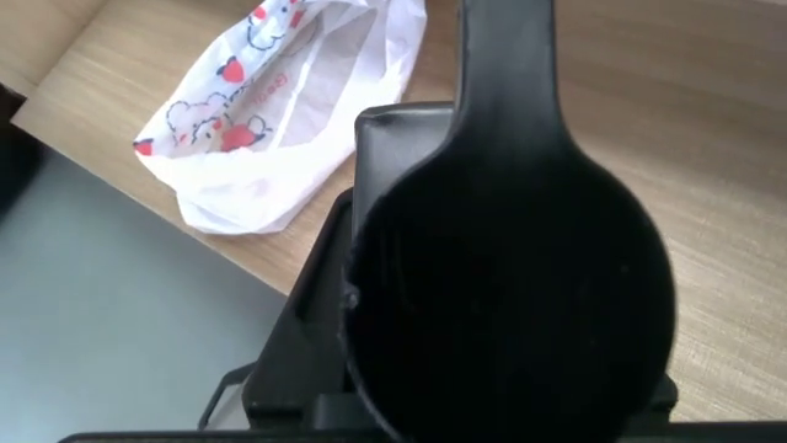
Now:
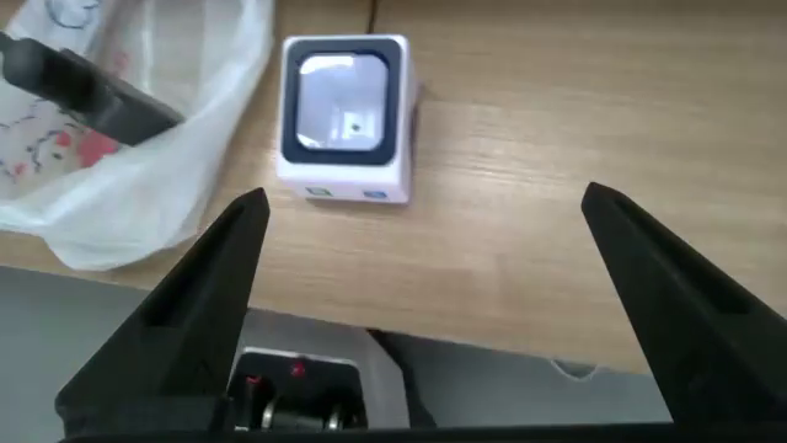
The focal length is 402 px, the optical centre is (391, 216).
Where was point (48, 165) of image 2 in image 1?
[200, 140]
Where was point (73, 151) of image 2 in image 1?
[218, 135]
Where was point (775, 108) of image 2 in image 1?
out of view
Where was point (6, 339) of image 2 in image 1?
[92, 255]
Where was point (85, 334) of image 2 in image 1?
[149, 275]
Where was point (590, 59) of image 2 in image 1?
[665, 205]
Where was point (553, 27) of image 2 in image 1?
[640, 166]
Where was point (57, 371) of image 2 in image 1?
[115, 297]
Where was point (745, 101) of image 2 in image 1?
out of view
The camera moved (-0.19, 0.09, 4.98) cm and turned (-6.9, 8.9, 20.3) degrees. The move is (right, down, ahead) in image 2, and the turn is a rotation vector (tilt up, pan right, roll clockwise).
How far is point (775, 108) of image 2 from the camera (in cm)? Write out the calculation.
In image 1: out of view, so can't triangulate
Estimated depth ≈ 30.0 cm
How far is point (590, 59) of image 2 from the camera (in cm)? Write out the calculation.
In image 1: (665, 205)
Lens distortion: small
Without the rotation = (665, 205) rotated by (6.9, -8.9, -20.3) degrees = (561, 81)
Shift in x = 561 - 590 = -29 px
Pixels from centre = 561 - 391 = 170 px
Depth = (focal length · move right - pixels from centre · move ahead) / shift = (402 · (-0.19) - 170 · 4.98) / (-29) = (-76.38 - 846.6) / (-29) = -922.98 / (-29) = 31.8 cm
